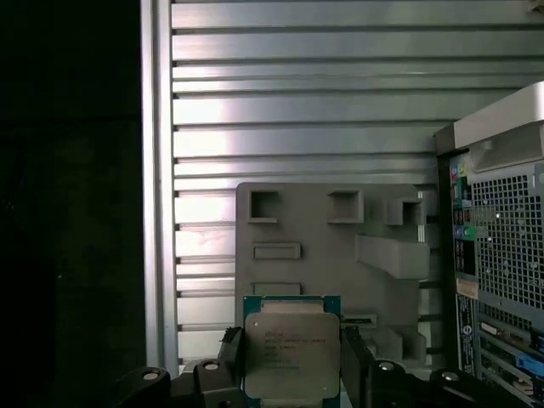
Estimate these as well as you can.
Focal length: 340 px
**Question:** Give me the range from the camera to the cpu at pixel (291, 354). In m, please. Tell me briefly.
**Answer:** 0.151 m, roughly.

**Question:** Give me the range from the camera to the slatted table at pixel (297, 86). In m, please. Tell me briefly.
**Answer:** 0.408 m, roughly.

**Question:** Give me the range from the camera to the grey holder at pixel (331, 247). In m, please. Tell me briefly.
**Answer:** 0.397 m, roughly.

**Question:** Give me the range from the camera to the case at pixel (501, 256). In m, please. Tell me briefly.
**Answer:** 0.314 m, roughly.

**Question:** Give me the range from the camera to point (150, 309). In m, please. Tell me briefly.
**Answer:** 0.395 m, roughly.

**Question:** Give me the range from the camera to point (271, 320). In m, please. Tell me briefly.
**Answer:** 0.151 m, roughly.

**Question:** how far is point (308, 375) from point (150, 309) in real life
In m, please. Tell me briefly.
**Answer:** Looks like 0.295 m.

